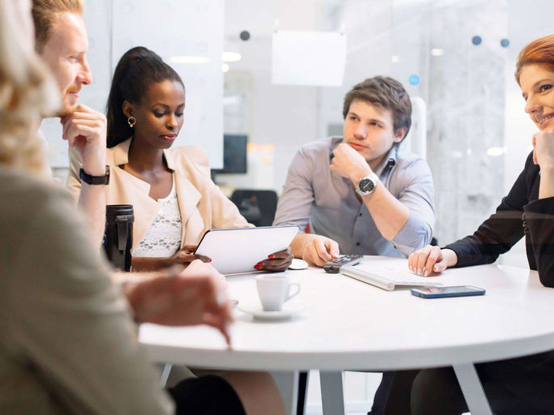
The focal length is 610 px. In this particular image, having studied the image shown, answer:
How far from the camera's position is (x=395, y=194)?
2526 millimetres

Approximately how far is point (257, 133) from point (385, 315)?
2.23 m

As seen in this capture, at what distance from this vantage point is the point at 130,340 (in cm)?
62

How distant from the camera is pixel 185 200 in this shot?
2.20 meters

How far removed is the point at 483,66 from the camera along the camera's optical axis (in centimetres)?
319

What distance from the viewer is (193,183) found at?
7.67 feet

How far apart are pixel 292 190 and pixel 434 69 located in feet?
4.64

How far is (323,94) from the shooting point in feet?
11.2

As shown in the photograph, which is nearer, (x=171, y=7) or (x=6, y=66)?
(x=6, y=66)

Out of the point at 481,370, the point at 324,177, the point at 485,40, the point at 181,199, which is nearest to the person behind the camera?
the point at 481,370

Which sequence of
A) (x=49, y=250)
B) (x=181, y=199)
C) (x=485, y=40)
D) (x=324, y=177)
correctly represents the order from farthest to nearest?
(x=485, y=40), (x=324, y=177), (x=181, y=199), (x=49, y=250)

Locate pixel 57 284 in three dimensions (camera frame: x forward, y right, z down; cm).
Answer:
(57, -21, 7)

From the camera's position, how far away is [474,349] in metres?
1.00

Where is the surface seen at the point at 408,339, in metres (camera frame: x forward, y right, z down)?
(1.03, 0.22, 0.22)

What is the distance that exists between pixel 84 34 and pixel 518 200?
1.45m

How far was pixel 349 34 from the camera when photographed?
135 inches

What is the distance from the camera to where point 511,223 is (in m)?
2.01

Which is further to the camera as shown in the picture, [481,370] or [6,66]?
[481,370]

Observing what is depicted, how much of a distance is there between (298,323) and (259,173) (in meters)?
2.25

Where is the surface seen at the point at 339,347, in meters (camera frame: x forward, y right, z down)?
(0.97, 0.10, 0.22)

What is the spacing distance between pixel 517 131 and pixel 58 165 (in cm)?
215

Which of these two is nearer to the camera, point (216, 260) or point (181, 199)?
point (216, 260)

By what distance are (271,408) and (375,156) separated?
1.54m
